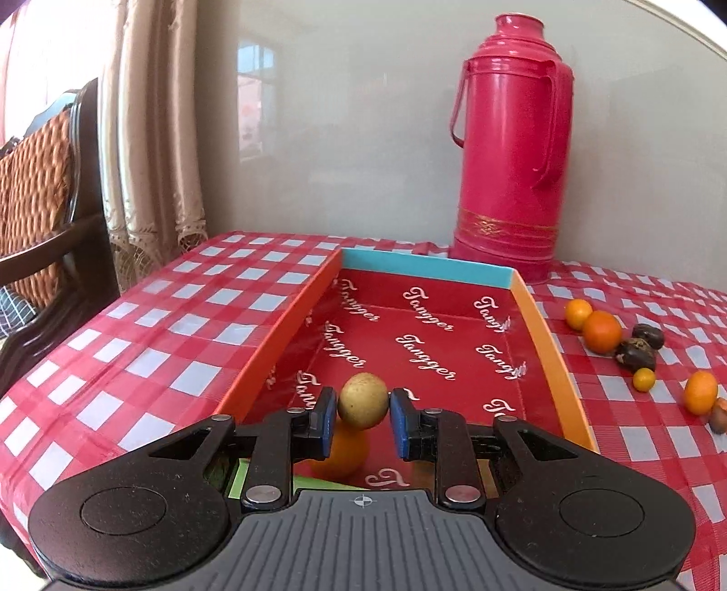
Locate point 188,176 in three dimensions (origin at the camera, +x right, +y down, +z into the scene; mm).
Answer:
(-310, -247, 514)

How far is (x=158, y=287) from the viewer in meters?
0.37

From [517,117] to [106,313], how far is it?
0.52 m

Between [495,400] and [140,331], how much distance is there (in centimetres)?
31.8

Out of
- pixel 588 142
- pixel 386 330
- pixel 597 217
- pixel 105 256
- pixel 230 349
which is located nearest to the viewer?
pixel 230 349

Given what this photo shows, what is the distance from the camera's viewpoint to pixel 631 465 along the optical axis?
0.15 metres

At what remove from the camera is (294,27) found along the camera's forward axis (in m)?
0.41

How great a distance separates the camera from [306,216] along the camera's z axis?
1.883 feet

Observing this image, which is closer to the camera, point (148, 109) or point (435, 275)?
point (435, 275)

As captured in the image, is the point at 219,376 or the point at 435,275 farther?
the point at 435,275

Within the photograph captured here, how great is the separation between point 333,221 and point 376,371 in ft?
1.26

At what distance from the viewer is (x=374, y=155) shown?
0.50m

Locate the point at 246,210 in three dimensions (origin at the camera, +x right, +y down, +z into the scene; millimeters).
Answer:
(-218, -195, 592)

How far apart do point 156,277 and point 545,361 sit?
0.45 metres

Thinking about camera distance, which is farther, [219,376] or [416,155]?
[416,155]

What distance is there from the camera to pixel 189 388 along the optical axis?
0.723ft

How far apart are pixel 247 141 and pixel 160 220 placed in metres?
0.21

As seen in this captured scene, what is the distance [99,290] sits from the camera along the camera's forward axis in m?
0.55

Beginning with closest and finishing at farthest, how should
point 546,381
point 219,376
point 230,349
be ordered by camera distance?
point 546,381 → point 219,376 → point 230,349

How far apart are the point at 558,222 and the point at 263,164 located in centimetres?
48.5

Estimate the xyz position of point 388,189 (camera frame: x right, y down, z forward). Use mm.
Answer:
(43, -203, 524)

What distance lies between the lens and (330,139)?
50.3 cm

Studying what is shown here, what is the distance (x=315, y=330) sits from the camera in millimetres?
257
